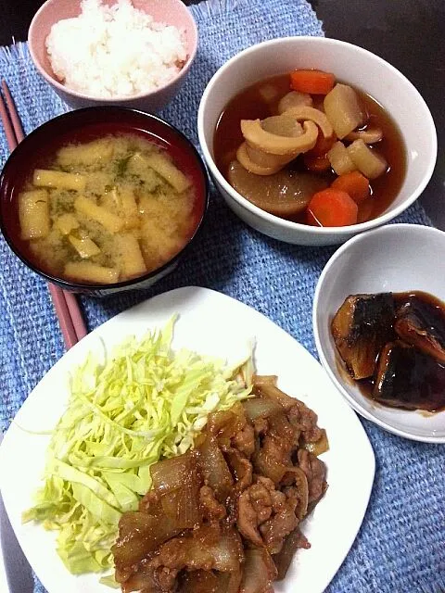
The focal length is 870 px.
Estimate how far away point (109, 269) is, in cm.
51.8
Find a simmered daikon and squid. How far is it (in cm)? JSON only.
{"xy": [311, 150], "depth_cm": 54.2}
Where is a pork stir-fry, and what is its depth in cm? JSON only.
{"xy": [228, 502], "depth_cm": 49.4}
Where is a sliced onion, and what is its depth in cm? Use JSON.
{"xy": [140, 536], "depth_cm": 47.9}
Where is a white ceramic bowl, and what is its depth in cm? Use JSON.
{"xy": [348, 72], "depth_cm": 56.6}
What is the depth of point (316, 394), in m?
0.54
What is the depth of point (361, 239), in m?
0.53
